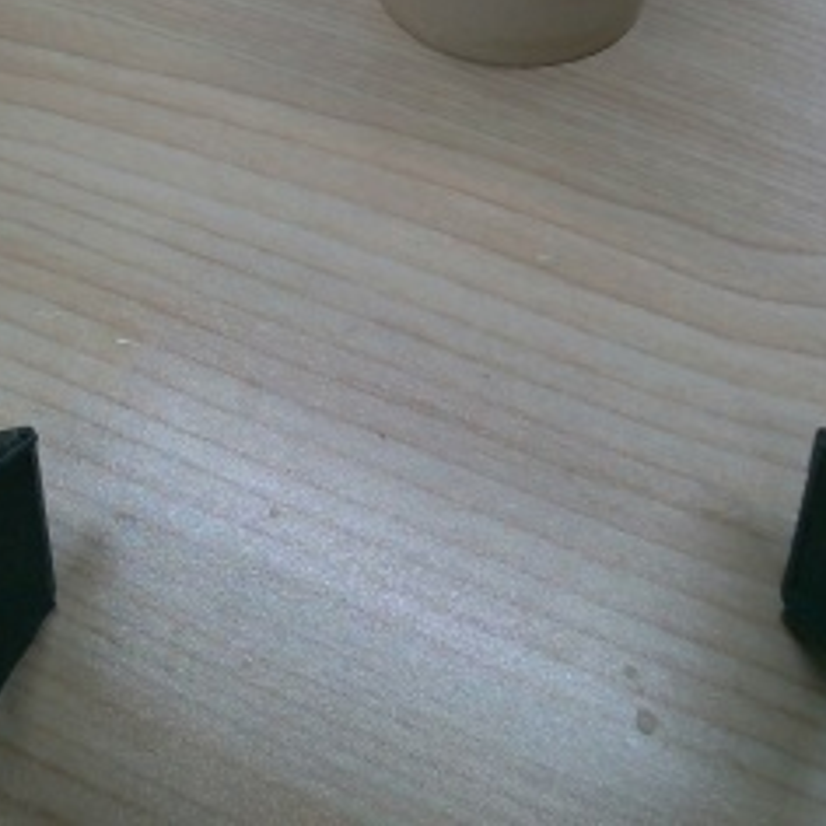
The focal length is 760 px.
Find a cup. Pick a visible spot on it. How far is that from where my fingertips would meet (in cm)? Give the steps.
Where the fingertips would meet: pixel (407, 450), depth ≈ 11.2 cm
Cup: pixel (495, 26), depth ≈ 13.2 cm
Forward = object depth - fingertip depth = 13.2 - 11.2 = 2.0 cm
Right of the fingertips ≈ 1.7 cm
Down from the fingertips ≈ -7.3 cm
Total distance = sqrt(forward^2 + right^2 + down^2) = sqrt(2.0^2 + 1.7^2 + (-7.3)^2) = 7.8 cm
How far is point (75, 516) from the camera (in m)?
0.103
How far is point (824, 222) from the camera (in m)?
0.123
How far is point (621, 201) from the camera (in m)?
0.125
